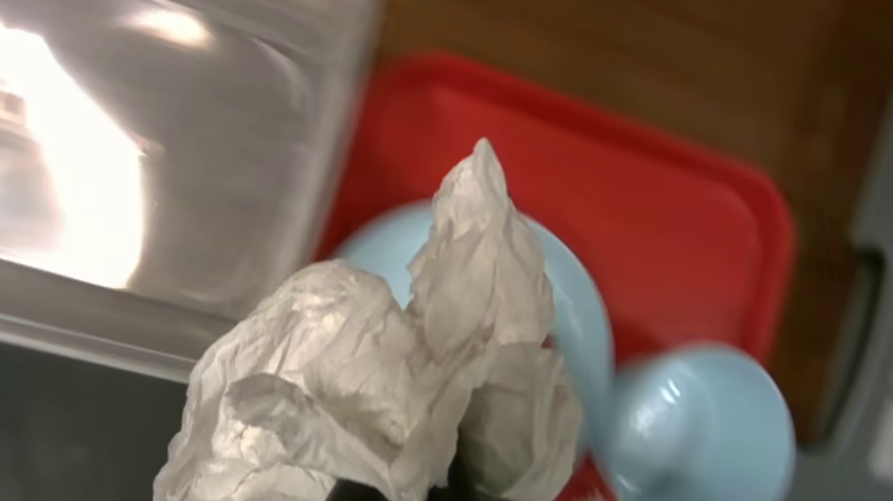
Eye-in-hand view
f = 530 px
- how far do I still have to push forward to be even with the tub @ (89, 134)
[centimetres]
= 21.0
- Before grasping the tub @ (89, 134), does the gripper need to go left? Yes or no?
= yes
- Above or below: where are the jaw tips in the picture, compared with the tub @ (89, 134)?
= below
